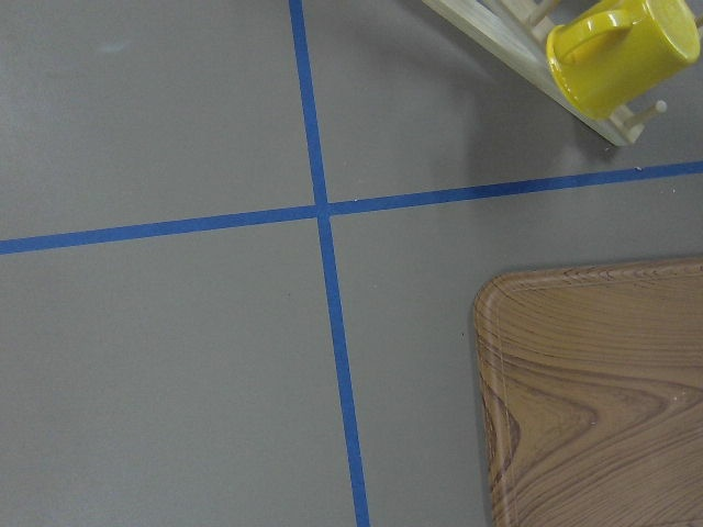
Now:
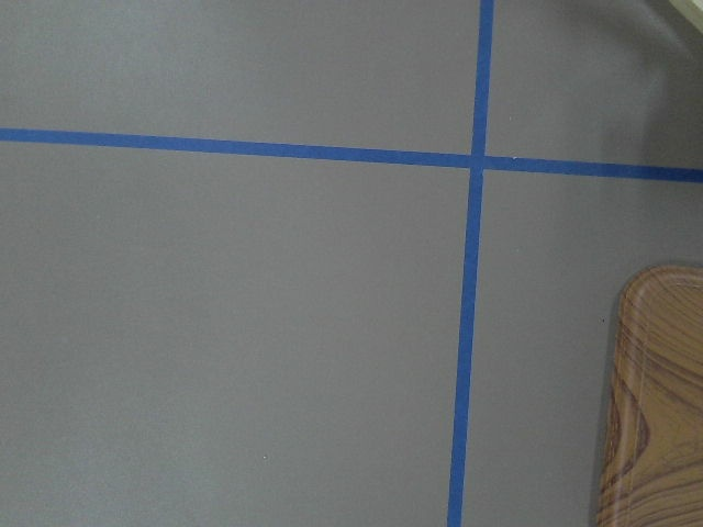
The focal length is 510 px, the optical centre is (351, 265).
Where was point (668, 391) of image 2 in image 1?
[528, 387]
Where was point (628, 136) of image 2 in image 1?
[452, 162]
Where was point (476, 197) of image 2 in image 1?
[327, 243]
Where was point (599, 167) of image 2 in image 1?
[432, 195]
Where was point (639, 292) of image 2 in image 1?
[487, 303]
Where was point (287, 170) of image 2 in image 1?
[135, 252]
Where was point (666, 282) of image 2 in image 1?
[507, 290]
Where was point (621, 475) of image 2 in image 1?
[503, 472]
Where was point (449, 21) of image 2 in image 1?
[268, 79]
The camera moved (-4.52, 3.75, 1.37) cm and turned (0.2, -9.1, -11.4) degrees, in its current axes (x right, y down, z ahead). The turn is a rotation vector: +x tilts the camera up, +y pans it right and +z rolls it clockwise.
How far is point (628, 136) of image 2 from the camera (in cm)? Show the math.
Same point in image 1: (452, 162)
Lens distortion: small
Without the rotation = (452, 162) rotated by (-0.2, 9.1, 11.4) degrees = (559, 190)
Disparity in x = 559 - 628 = -69 px
Pixels from centre = 559 - 351 = 208 px
Depth = (focal length * move right - pixels from centre * move ahead) / disparity = (510 * (-4.52) - 208 * 1.37) / (-69) = (-2305.2 - 284.96) / (-69) = -2590.16 / (-69) = 37.5 cm
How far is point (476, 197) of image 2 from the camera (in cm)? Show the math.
Same point in image 1: (327, 243)
Lens distortion: small
Without the rotation = (327, 243) rotated by (-0.2, 9.1, 11.4) degrees = (412, 248)
Disparity in x = 412 - 476 = -64 px
Pixels from centre = 412 - 351 = 61 px
Depth = (focal length * move right - pixels from centre * move ahead) / disparity = (510 * (-4.52) - 61 * 1.37) / (-64) = (-2305.2 - 83.57) / (-64) = -2388.77 / (-64) = 37.3 cm
